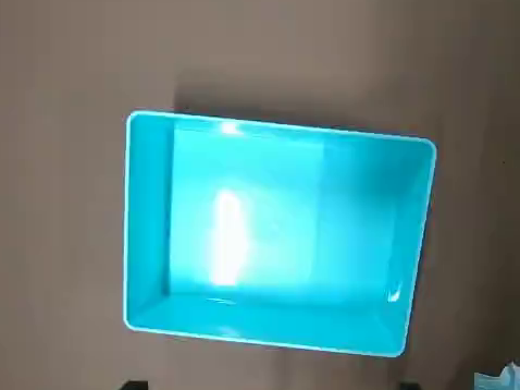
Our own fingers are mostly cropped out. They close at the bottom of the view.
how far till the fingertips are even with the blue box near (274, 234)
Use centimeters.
The blue box near (274, 234) is 39.6 cm ahead.
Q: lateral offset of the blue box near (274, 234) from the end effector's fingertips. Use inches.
It's 1.1 in to the left.
